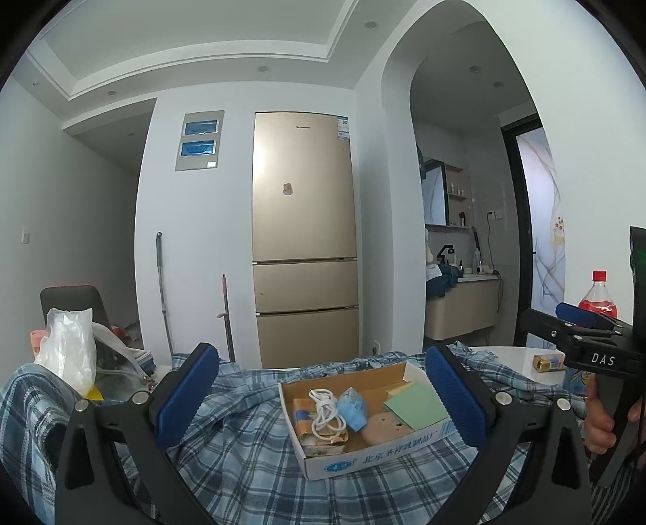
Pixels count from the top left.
Depth reading at the spot at (381,144)? (Unit: cm) No need to be exact. Return JSON.
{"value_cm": 143}
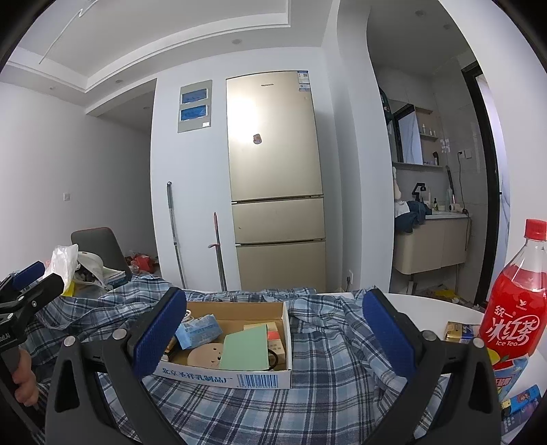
Depth reading at the spot at (450,250)? (Unit: cm) No need to be exact. Return JSON.
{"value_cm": 119}
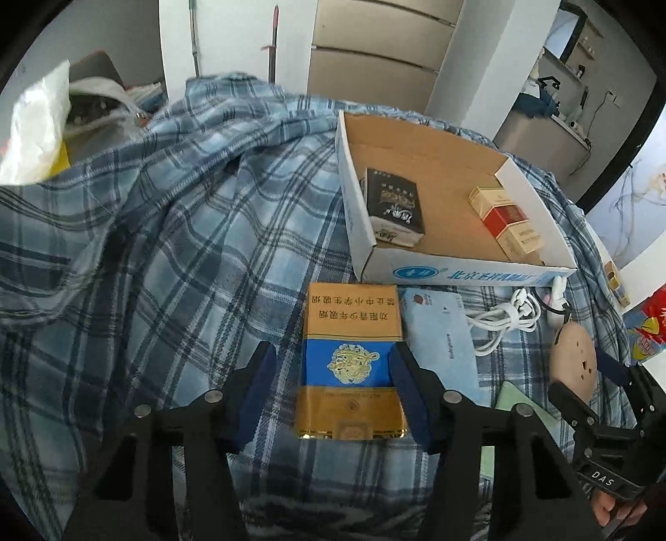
Depth reading at the spot at (138,307)? (Unit: cm) No need to be exact. Return JSON.
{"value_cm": 13}
